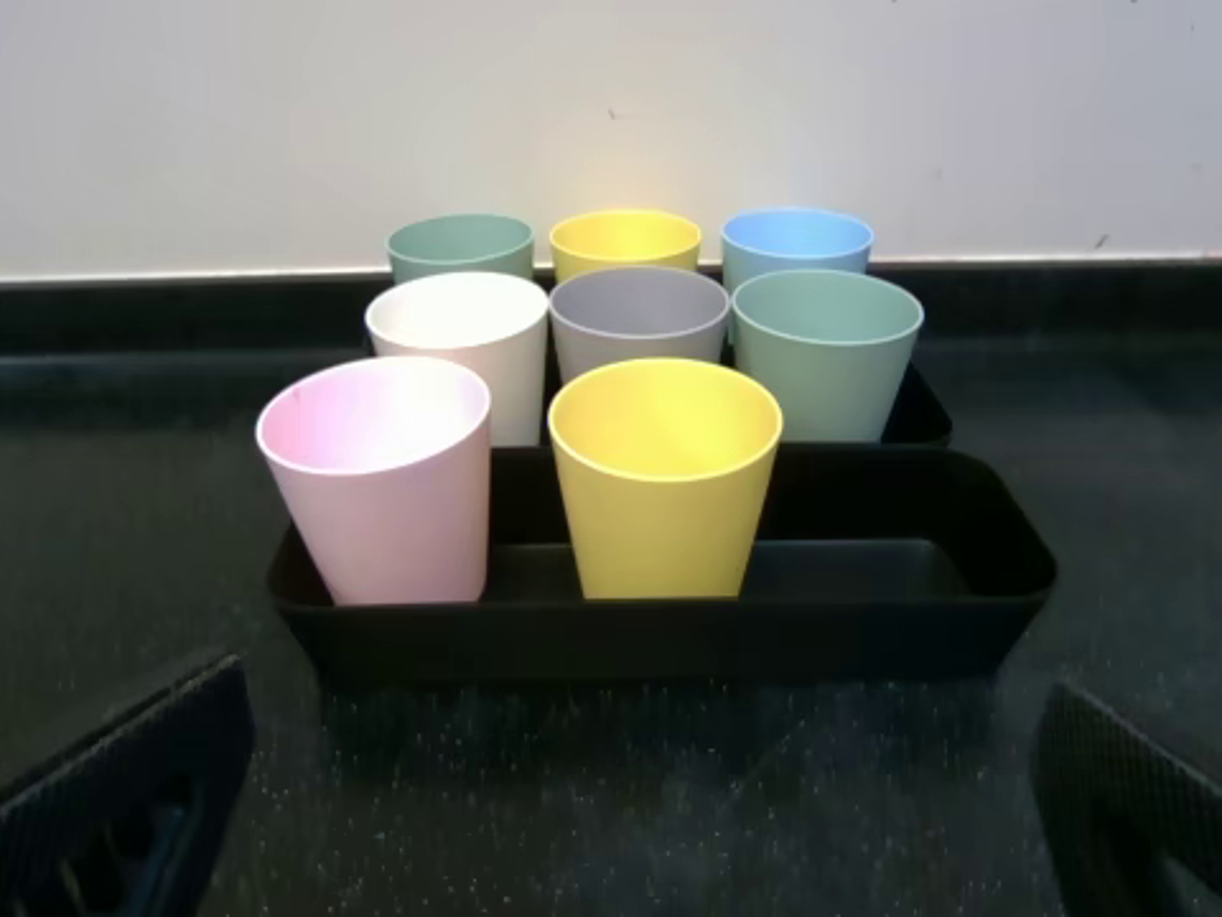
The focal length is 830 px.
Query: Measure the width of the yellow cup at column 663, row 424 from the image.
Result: 62 mm
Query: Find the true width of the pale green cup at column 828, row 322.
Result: 66 mm
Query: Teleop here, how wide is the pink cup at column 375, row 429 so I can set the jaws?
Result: 65 mm
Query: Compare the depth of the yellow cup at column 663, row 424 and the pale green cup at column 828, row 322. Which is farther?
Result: the pale green cup
